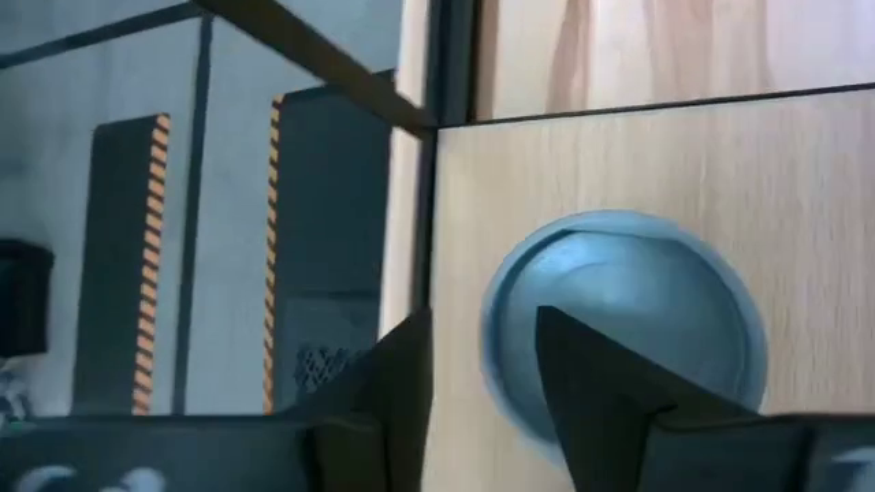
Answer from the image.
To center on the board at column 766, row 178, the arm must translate right.
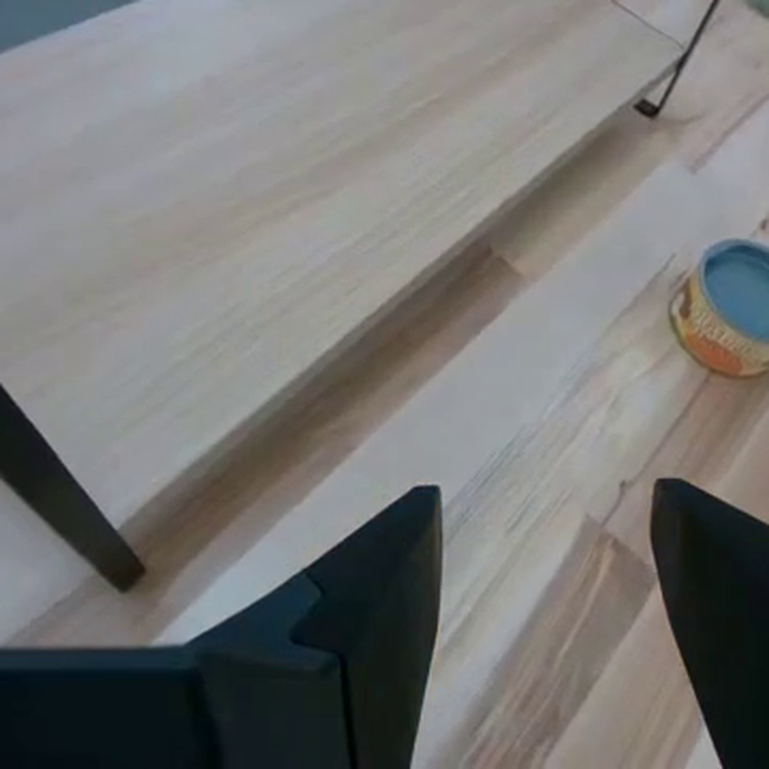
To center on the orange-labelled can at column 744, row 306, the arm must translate right.
